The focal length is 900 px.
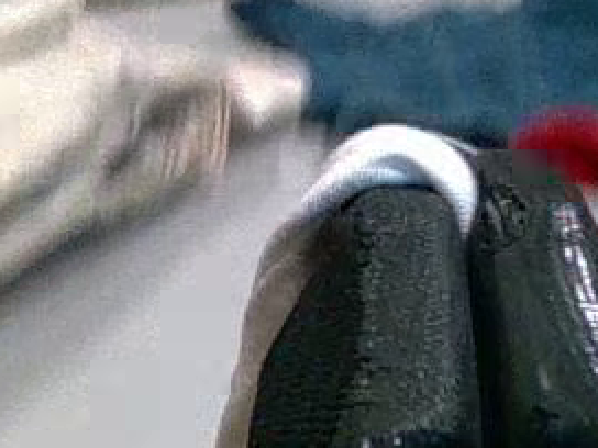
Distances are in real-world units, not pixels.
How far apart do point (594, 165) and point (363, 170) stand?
0.43 meters

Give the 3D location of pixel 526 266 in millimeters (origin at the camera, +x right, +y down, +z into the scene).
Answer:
(18, 3, 71)

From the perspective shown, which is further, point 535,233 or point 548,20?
point 548,20

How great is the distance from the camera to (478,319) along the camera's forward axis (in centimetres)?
7.1

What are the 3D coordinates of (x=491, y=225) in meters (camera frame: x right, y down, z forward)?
(0.017, 0.000, 0.077)

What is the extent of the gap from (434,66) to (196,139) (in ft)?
0.71

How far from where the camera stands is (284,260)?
89 millimetres

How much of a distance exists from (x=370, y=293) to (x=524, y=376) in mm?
12

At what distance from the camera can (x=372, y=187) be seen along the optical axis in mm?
81

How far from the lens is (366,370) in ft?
0.20

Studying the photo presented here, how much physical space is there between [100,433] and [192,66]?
0.23m

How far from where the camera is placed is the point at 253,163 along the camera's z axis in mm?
553

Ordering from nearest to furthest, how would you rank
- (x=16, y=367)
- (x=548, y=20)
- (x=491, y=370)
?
1. (x=491, y=370)
2. (x=16, y=367)
3. (x=548, y=20)

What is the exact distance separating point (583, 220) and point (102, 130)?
0.40 m

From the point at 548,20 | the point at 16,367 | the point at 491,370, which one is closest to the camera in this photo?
the point at 491,370

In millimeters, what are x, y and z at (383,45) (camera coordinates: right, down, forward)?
(69, -145, 721)

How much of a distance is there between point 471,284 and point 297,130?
0.52m

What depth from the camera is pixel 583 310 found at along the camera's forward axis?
0.216ft

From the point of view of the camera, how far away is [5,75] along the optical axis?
485 millimetres

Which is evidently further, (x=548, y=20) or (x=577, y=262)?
(x=548, y=20)

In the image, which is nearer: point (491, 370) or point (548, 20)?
point (491, 370)

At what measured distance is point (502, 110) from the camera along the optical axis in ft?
1.85

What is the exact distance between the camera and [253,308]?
9.6cm
